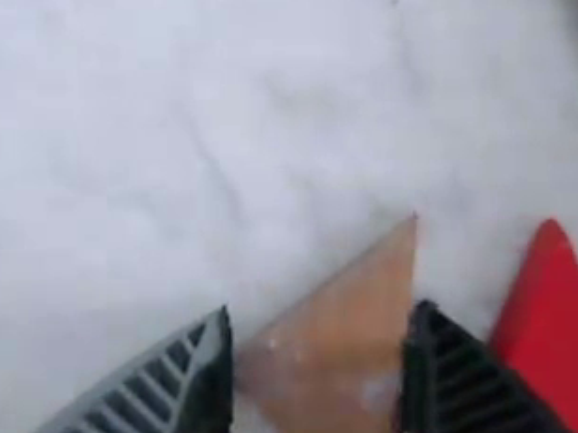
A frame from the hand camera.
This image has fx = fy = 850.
Between pixel [235, 347] and pixel [92, 420], the nearer to the camera turns out to be pixel [92, 420].
Seen from the camera, the small tan triangle near [342, 368] lies at a depth of 0.12 metres.
Pixel [160, 4] sits 0.11 metres from the camera.
The distance from the camera to pixel [471, 17] is 0.11 metres.
Measured from the camera, pixel [387, 289] is 0.12 metres away.
The depth of pixel [53, 147] is 0.12 metres.
